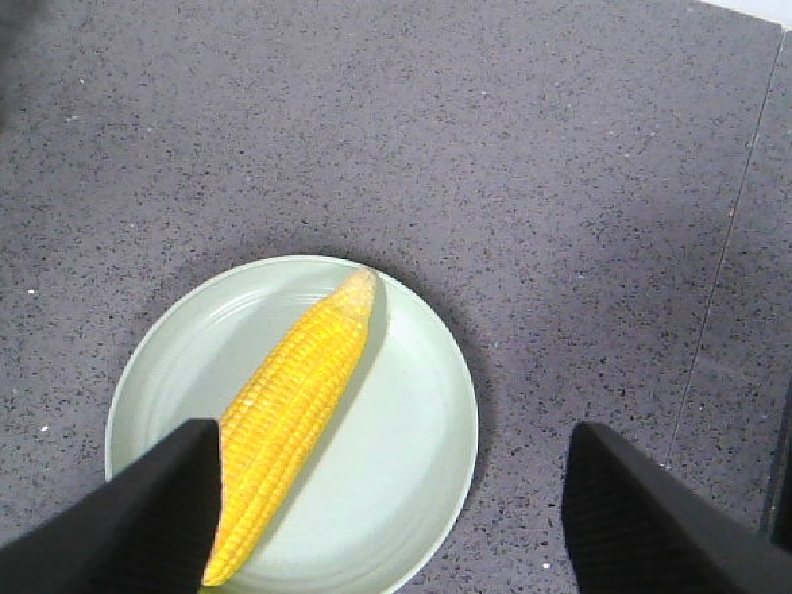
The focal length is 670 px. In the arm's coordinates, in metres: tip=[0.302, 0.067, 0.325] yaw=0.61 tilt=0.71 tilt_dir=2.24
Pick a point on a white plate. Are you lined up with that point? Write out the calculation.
White plate: at (375, 500)
Spot straight below the gripper: (407, 518)
Error right in the image: about -0.017 m
Error up in the image: about 0.009 m
Image right, in the arm's axes = (cos(yaw), sin(yaw)) = (cos(0.61), sin(0.61)) = (0.820, 0.573)
Image up, in the arm's axes = (-sin(yaw), cos(yaw)) = (-0.573, 0.820)
Move = error right * image right + error up * image up = -0.017 * (0.820, 0.573) + 0.009 * (-0.573, 0.820) = (-0.019, -0.002) m
New position = tip + move = (0.302, 0.067) + (-0.019, -0.002) = (0.283, 0.065) m
Length of the move = sqrt((-0.019)^2 + (-0.002)^2) = 0.019 m
Lined up (within 0.02 m)? 0.019 < 0.02, so yes
